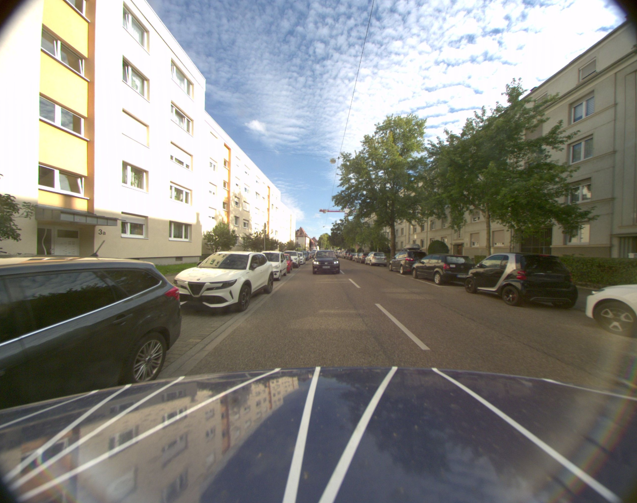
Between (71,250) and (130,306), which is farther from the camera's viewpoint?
(71,250)

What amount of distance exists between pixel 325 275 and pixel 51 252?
517 inches

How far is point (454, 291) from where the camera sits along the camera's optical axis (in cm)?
931

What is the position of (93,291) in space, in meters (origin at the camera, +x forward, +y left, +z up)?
(2.21, 2.19, -0.39)

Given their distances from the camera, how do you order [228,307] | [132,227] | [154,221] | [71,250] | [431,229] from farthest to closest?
[431,229] → [154,221] → [132,227] → [71,250] → [228,307]

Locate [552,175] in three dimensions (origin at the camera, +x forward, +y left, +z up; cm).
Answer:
(1061, -1097, 356)

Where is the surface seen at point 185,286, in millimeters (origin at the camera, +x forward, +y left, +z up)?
(5196, 3044, -814)

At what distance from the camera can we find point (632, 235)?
13348 millimetres

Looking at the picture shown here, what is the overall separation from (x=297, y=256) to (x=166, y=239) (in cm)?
1033

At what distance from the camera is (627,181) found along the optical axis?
13.9 meters

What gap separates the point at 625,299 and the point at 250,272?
7919 millimetres

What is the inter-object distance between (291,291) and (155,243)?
1066 cm

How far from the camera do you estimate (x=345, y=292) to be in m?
8.73

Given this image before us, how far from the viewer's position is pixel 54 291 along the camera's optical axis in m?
1.87

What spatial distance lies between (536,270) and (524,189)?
22.8ft

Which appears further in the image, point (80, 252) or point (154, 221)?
point (154, 221)

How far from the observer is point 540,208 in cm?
1277

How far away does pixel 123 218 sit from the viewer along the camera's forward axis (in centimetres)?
1249

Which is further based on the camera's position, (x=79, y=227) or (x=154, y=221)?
(x=154, y=221)

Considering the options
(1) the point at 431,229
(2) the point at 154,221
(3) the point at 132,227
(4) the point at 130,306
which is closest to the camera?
(4) the point at 130,306

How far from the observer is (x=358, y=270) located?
1765 centimetres

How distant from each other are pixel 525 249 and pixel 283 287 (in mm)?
24240

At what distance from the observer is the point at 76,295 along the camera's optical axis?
2.02 metres
